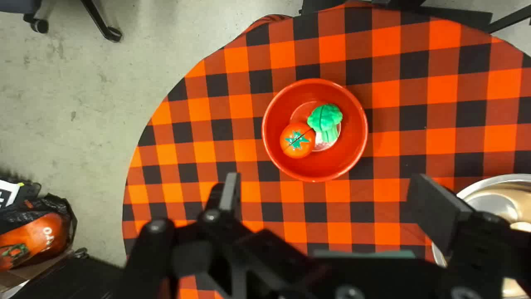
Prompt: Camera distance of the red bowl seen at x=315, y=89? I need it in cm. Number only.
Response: 50.8

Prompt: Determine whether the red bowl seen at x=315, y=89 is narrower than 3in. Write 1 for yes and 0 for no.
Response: 0

